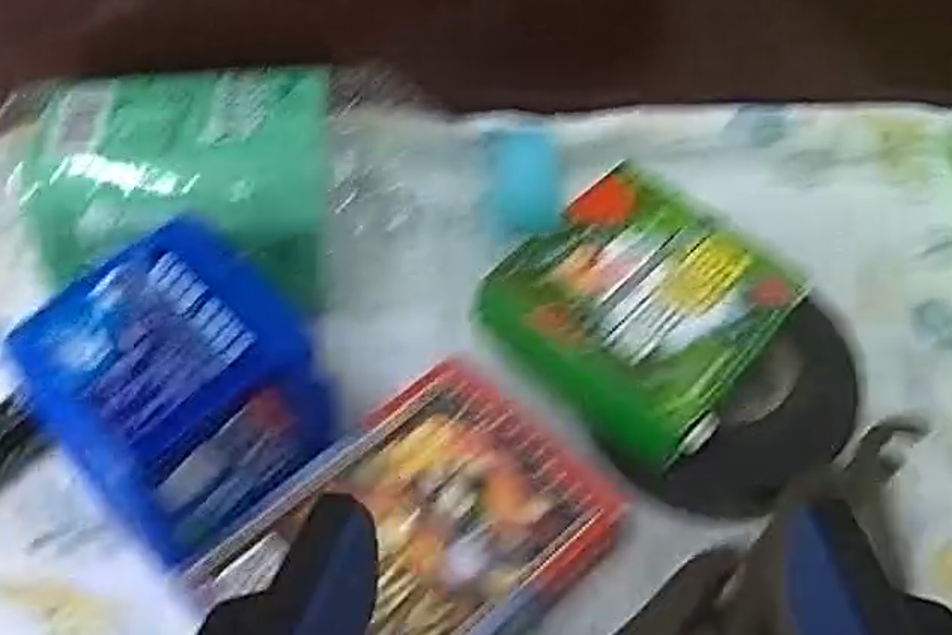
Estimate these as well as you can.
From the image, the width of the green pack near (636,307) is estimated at 0.059 meters.
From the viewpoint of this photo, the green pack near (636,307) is 0.210 meters away.
